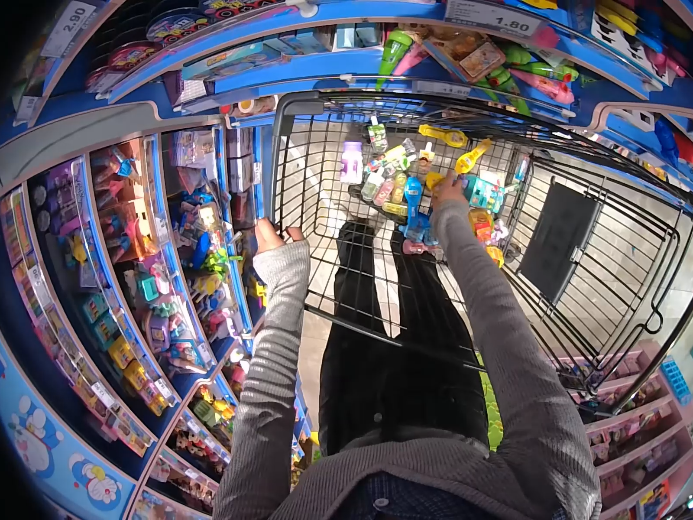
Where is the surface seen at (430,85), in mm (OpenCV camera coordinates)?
(131, -296, 363)

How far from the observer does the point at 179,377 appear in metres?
0.871

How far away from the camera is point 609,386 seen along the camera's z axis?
0.903 metres

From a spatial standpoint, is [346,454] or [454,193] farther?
[454,193]

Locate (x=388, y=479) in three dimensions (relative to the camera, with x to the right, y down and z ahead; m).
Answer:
(0.033, 0.213, 0.191)

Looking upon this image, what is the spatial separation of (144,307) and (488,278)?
974 mm

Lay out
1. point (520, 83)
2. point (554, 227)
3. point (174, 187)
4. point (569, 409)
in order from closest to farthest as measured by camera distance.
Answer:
point (569, 409)
point (520, 83)
point (554, 227)
point (174, 187)

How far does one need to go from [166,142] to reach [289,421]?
2.552 ft

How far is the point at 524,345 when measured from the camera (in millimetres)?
255

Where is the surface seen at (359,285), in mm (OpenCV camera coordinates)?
(56, 109, 1138)

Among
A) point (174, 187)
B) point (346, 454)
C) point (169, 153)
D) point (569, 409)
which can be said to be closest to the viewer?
point (569, 409)

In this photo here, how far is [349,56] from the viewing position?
38.1 cm

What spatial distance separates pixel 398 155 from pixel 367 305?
66.4 cm

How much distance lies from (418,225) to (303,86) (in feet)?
1.446

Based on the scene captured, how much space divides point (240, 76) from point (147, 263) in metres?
0.580

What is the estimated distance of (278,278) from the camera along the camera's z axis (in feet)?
1.362

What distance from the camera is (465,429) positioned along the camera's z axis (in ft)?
1.110

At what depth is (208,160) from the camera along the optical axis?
745mm

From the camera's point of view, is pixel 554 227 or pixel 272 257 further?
pixel 554 227

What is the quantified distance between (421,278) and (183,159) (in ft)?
2.552

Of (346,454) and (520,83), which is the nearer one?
(346,454)

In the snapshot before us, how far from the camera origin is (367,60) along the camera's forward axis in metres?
0.376

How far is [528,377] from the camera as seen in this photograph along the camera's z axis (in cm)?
21.8
